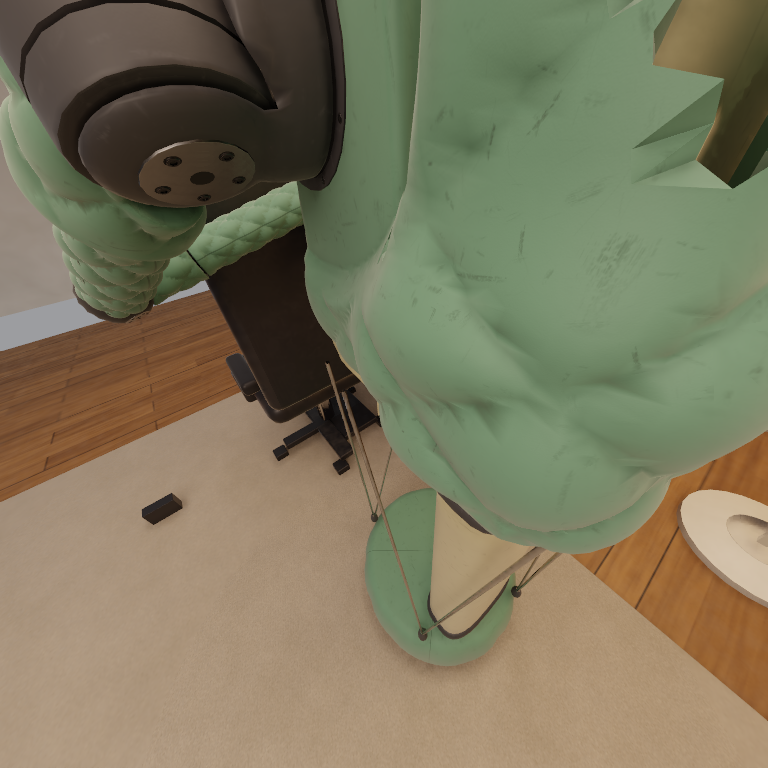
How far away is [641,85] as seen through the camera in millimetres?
76

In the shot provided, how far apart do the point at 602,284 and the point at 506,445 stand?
0.079 meters

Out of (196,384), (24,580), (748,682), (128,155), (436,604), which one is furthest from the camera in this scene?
(196,384)

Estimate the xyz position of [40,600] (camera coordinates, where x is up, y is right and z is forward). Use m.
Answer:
(-0.887, -1.408, 1.135)

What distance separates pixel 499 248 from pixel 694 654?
1505 mm

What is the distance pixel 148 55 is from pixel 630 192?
21.3 cm

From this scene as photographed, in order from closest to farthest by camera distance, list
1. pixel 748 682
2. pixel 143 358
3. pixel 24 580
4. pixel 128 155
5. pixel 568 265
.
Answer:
1. pixel 568 265
2. pixel 128 155
3. pixel 748 682
4. pixel 24 580
5. pixel 143 358

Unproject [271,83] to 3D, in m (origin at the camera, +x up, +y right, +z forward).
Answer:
(0.182, -0.068, 0.168)

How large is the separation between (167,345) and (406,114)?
3.340 metres

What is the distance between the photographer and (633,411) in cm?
10.5

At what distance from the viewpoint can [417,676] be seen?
2.887ft

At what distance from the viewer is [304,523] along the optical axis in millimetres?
1276

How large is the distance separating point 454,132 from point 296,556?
1407 millimetres

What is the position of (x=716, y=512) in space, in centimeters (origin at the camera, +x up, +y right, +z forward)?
(-52.2, 135.0, 112.5)

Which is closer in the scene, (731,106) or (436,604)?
(731,106)

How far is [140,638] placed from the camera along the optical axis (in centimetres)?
101.4

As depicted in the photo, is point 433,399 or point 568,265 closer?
point 568,265

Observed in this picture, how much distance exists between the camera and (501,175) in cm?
10.7

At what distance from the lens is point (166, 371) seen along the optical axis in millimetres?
2371

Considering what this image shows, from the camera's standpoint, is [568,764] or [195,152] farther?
[568,764]

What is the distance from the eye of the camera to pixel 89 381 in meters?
2.360

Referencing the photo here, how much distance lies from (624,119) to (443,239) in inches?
2.82

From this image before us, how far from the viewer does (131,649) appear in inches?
39.07
